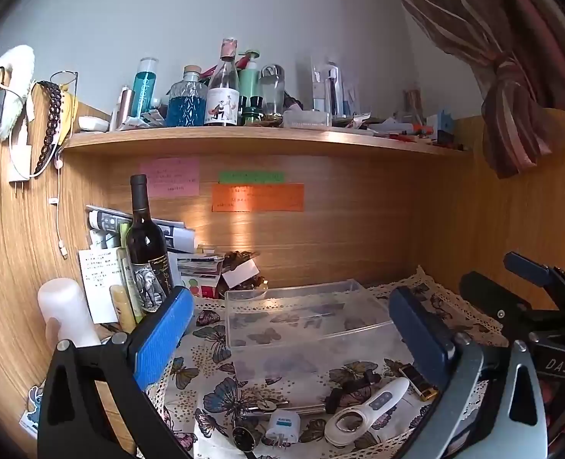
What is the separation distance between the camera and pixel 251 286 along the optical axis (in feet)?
1.620

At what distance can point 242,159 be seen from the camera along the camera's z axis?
1.618ft

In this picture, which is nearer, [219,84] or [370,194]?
[219,84]

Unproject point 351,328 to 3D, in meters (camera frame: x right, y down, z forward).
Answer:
(0.131, 0.191, 0.410)

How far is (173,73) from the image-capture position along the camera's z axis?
0.429 m

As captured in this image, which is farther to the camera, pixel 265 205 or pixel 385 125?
pixel 265 205

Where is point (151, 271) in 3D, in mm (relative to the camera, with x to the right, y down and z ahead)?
(-202, 66, 319)

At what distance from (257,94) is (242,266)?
1.116 feet

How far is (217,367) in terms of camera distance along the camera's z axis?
1.001 ft

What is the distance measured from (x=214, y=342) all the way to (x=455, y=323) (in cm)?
47.7

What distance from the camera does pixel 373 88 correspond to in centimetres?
52.2

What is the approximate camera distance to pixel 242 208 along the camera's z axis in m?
0.519

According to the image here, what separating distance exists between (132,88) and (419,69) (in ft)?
2.484

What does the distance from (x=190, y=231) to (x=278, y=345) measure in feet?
0.798

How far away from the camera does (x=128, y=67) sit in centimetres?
39.6

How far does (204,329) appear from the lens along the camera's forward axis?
1.262 ft

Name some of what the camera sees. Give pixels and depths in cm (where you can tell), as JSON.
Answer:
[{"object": "wine bottle", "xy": [146, 249], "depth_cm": 31.5}, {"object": "shelf", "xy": [253, 138], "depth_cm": 29.5}, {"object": "clear bin", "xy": [307, 315]}, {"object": "small spoon", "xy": [242, 439]}, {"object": "white plug", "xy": [283, 426]}, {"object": "white candle", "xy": [67, 311]}]

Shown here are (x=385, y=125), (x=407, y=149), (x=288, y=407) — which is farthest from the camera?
(x=385, y=125)
